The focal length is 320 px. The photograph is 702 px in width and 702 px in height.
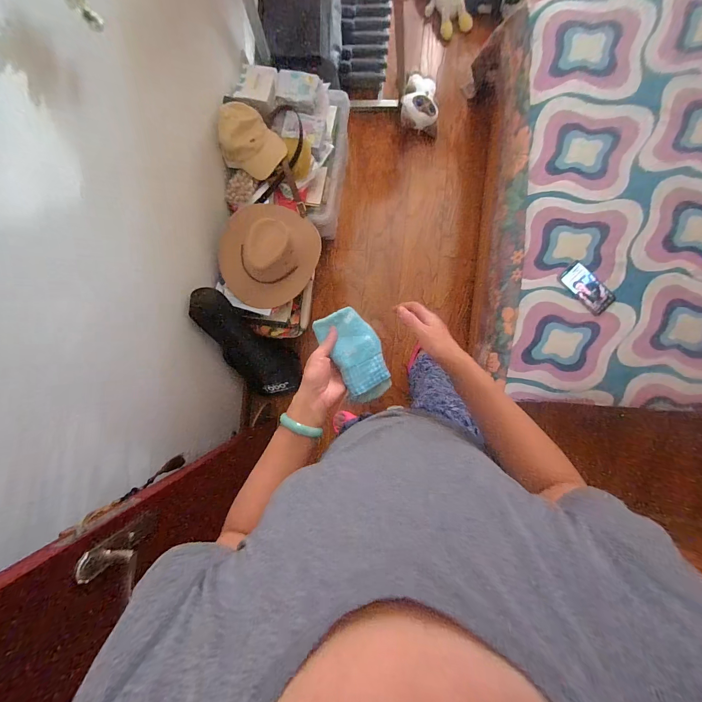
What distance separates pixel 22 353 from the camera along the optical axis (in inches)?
21.57

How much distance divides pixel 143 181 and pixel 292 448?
768 millimetres

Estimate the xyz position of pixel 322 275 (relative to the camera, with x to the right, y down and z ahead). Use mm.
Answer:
(-128, -344, 1451)

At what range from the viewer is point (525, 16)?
97.2 cm

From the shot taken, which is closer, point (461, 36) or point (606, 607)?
point (606, 607)

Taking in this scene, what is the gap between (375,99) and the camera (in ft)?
4.59

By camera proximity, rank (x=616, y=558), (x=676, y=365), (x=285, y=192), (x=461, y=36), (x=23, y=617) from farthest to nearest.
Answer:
(x=461, y=36)
(x=285, y=192)
(x=676, y=365)
(x=23, y=617)
(x=616, y=558)

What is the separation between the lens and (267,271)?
3.394 feet

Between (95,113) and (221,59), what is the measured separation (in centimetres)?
56.7

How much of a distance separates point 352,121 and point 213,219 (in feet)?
2.59

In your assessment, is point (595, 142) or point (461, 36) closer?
point (595, 142)

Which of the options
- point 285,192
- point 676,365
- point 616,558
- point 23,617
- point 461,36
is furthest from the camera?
point 461,36

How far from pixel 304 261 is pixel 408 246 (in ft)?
1.82

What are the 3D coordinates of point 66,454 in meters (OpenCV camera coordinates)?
(-0.575, 0.209, 0.647)

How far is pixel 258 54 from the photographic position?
1172 mm

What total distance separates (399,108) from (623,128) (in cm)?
81.1

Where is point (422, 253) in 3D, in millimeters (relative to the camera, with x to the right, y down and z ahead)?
(317, -427, 1407)

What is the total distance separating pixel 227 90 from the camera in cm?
103.9

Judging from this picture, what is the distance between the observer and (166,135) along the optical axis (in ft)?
2.73

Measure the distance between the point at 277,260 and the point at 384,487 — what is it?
2.912 ft

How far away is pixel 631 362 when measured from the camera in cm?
89.1

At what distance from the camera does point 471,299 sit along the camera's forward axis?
138.2 cm

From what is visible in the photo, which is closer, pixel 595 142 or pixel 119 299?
pixel 119 299
